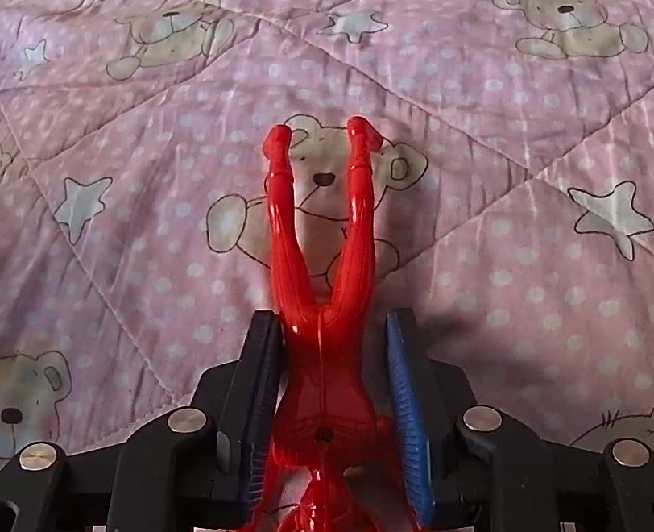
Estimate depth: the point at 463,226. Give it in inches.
5.4 in from the camera.

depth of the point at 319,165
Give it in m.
It's 0.156 m away.

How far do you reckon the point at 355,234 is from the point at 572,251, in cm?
I'd say 6.2 cm.

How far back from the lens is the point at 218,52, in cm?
I'd say 19.2 cm.

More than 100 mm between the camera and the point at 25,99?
yes

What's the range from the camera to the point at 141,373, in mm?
Around 134 mm.

